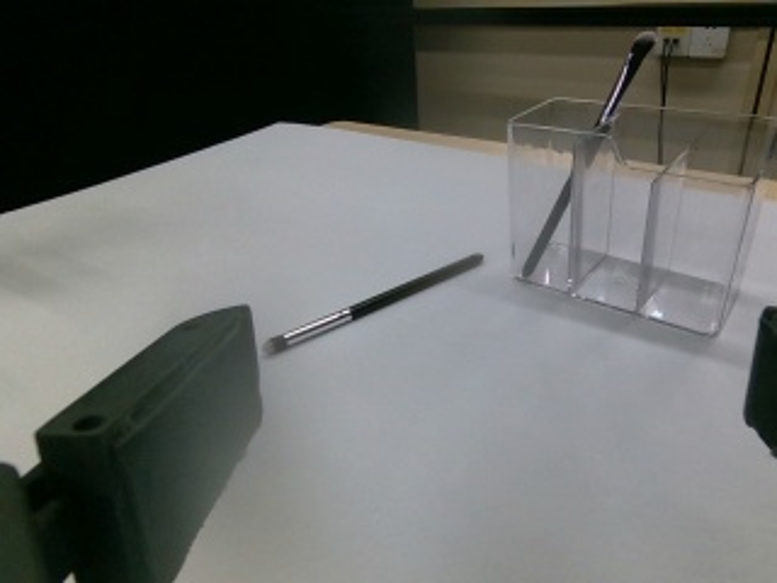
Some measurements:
Tell me how wide the organizer at <637, 190> is. A rough figure will do.
128 mm
Depth to the organizer at <637, 190>, please. A rough figure will do.
262 mm
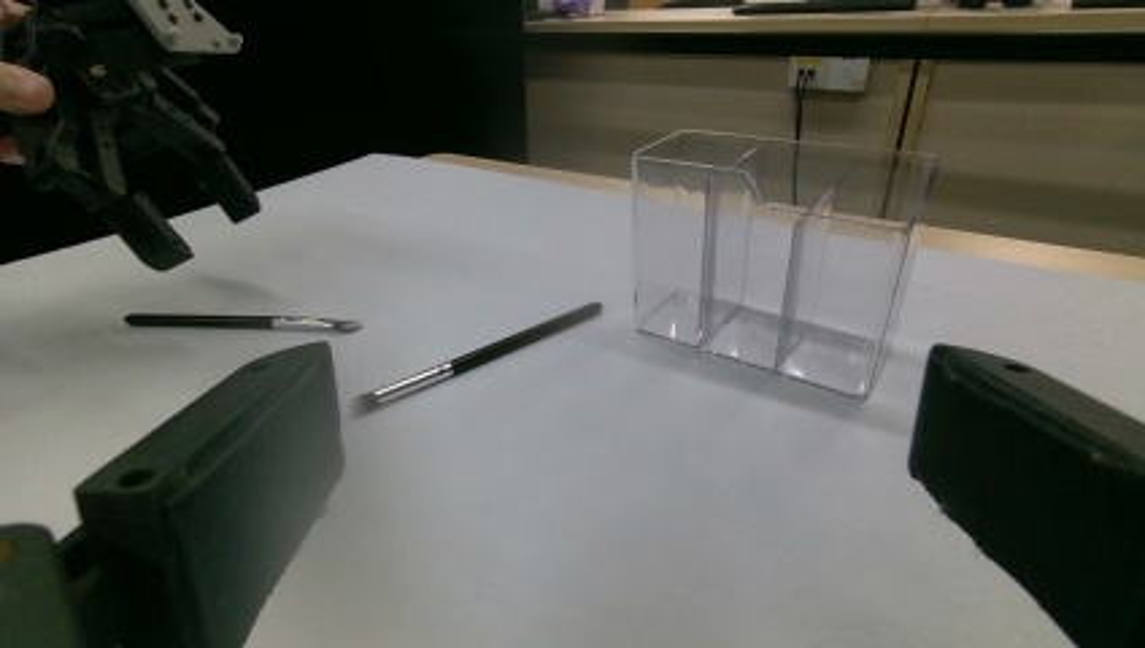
Depth to the organizer at <776, 220>, please. A rough figure will do.
257 mm
